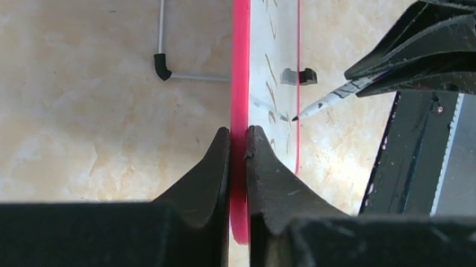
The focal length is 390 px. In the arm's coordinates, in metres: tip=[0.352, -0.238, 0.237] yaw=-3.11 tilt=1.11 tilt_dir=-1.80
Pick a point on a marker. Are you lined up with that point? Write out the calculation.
Marker: at (354, 86)
Going straight down, the gripper lands at: (126, 146)
Gap right in the picture ≈ 0.142 m
Gap up in the picture ≈ 0.045 m
Picture right, in the arm's axes = (cos(yaw), sin(yaw)) = (cos(-3.11), sin(-3.11)) = (-1.000, -0.032)
Picture up, in the arm's axes = (-sin(yaw), cos(yaw)) = (0.032, -1.000)
Move = gap right × picture right + gap up × picture up = 0.142 × (-1.000, -0.032) + 0.045 × (0.032, -1.000) = (-0.141, -0.050) m
New position = tip + move = (0.352, -0.238) + (-0.141, -0.050) = (0.211, -0.288) m
Length of the move = √((-0.141)² + (-0.050)²) = 0.150 m
Lined up (within 0.02 m)? 0.150 ≥ 0.02, so no
